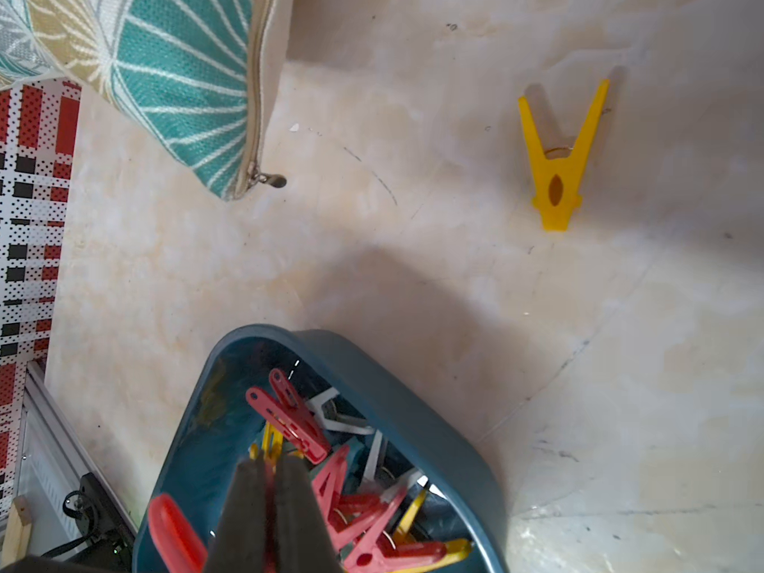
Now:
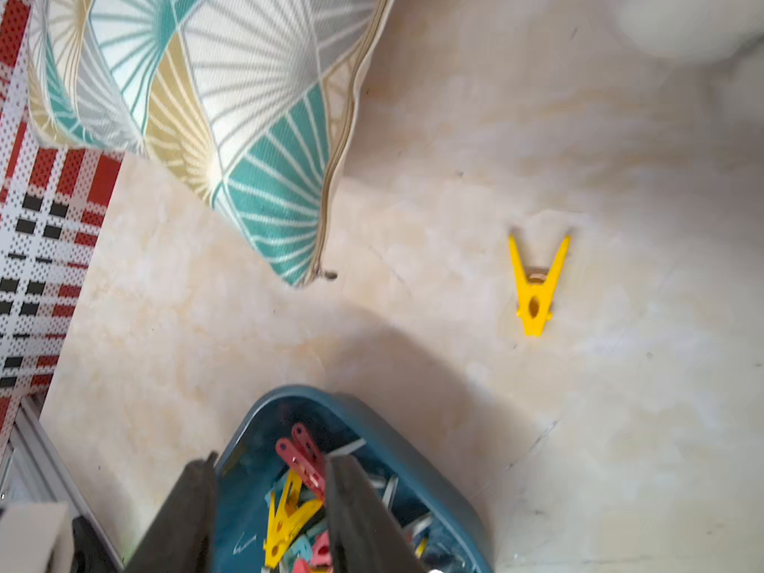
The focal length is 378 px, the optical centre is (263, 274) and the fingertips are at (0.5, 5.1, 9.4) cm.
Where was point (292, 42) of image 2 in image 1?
out of view
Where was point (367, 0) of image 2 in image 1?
out of view
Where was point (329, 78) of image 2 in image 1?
out of view
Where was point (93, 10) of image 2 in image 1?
out of view
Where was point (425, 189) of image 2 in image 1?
[408, 60]
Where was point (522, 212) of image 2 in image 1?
[539, 63]
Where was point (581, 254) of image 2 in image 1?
[626, 106]
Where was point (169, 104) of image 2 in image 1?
out of view
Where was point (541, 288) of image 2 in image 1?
[566, 163]
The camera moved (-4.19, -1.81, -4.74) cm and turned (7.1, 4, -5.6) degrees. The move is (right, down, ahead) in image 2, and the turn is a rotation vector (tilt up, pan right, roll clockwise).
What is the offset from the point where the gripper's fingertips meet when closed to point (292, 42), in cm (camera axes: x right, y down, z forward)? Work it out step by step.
In image 1: out of view, so can't triangulate
Depth by eye: about 18.4 cm
Right of the camera: about 1.4 cm
Down from the camera: about -10.5 cm
Offset = (right, down, depth) - fingertips = (1.4, -10.5, 18.4) - (0.5, 5.1, 9.4) = (0.9, -15.6, 9.0) cm
Is that point where the fingertips would close? no
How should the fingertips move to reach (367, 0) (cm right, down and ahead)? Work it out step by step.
In image 1: out of view, so can't triangulate
Depth by eye: about 19.3 cm
Right of the camera: about 5.3 cm
Down from the camera: about -13.1 cm
Offset = (right, down, depth) - fingertips = (5.3, -13.1, 19.3) - (0.5, 5.1, 9.4) = (4.8, -18.2, 9.9) cm
Is that point where the fingertips would close? no
